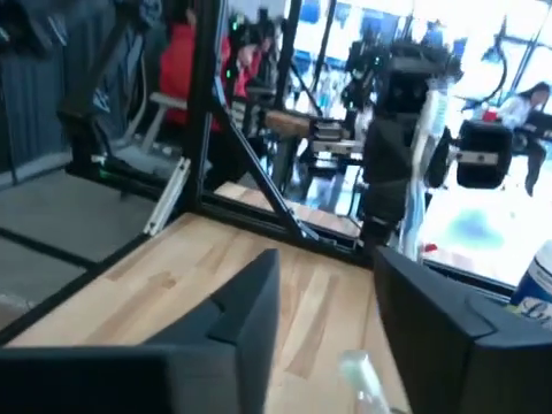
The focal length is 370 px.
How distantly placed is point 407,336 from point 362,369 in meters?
0.18

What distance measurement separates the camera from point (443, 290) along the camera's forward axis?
7.6 centimetres

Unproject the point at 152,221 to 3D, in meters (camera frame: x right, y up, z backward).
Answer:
(-0.211, -0.024, -0.655)

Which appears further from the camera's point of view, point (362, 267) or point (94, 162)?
point (94, 162)

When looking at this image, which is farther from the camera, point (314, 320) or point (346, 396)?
point (314, 320)

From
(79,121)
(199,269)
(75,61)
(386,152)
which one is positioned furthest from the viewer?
(75,61)

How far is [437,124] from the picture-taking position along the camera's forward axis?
30.6 cm

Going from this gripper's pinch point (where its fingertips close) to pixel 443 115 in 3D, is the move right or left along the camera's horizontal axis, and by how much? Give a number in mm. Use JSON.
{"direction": "right", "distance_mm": 126}

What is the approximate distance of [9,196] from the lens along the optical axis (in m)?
2.26

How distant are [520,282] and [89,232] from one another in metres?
2.10

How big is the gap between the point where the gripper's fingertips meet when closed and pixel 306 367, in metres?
0.38

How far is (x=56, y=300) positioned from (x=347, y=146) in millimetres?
398

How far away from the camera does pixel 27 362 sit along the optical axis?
0.04 m

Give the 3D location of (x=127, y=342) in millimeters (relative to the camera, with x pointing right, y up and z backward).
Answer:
(-169, -154, -437)

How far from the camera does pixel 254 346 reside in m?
0.07

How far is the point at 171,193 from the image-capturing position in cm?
67.4

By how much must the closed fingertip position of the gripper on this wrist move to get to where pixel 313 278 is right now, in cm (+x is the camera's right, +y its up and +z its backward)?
(4.5, -9.9, -50.1)

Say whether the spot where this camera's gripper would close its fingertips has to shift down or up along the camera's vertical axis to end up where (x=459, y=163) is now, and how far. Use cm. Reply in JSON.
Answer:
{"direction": "up", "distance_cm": 5.8}

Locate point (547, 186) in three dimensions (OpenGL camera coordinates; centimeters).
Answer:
(269.6, 19.9, -352.2)

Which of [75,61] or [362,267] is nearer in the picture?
[362,267]

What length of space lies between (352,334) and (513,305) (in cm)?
20.4

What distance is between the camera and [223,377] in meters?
0.05

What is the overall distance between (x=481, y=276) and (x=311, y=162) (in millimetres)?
487

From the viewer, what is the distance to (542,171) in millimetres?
3490

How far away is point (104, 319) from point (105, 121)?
1.452 ft

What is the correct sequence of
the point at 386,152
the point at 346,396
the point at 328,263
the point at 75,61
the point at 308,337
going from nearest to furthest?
the point at 386,152 < the point at 346,396 < the point at 308,337 < the point at 328,263 < the point at 75,61

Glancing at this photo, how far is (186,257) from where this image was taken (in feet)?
1.98
